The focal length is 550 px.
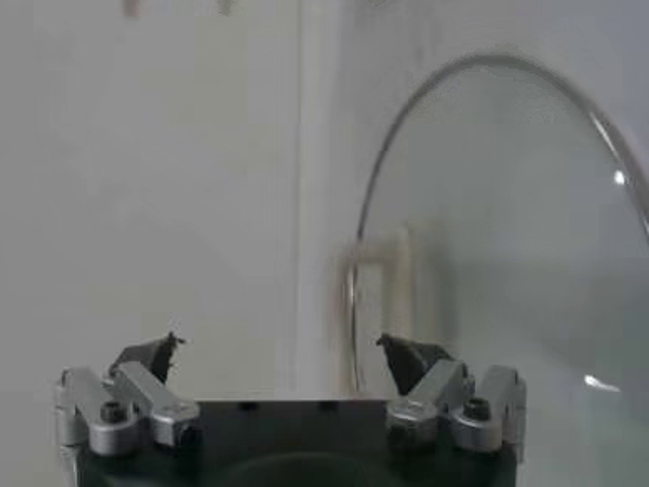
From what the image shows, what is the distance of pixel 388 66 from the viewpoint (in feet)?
1.355

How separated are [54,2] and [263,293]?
0.409 metres

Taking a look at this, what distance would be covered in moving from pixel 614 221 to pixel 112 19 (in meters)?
0.557

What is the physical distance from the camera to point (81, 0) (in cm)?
57.3

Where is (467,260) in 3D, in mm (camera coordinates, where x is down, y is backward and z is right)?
(9, -317, 77)

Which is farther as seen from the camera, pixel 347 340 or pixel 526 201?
pixel 347 340

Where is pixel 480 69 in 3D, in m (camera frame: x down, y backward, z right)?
(-0.094, -0.306, 0.083)

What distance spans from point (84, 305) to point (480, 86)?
0.477 meters

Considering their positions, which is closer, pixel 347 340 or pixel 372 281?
pixel 372 281

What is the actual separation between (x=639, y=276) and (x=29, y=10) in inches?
24.18

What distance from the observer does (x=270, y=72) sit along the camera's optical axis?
652mm

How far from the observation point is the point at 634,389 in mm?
219

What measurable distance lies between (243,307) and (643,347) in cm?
48.9

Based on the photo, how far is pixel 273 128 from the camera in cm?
65.6

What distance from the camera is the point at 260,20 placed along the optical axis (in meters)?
0.643

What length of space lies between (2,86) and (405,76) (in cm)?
43.9

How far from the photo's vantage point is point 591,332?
23.7 centimetres

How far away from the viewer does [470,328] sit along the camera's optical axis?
31.3 cm

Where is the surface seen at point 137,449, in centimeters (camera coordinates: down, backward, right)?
(5.7, -15.0, -5.2)

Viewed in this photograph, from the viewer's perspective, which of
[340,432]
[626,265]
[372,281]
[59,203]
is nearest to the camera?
[340,432]

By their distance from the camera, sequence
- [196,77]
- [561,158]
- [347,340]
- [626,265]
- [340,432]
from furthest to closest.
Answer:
[196,77] > [347,340] > [561,158] > [626,265] > [340,432]

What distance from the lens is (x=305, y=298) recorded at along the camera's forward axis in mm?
596

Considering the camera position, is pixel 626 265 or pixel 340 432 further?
pixel 626 265
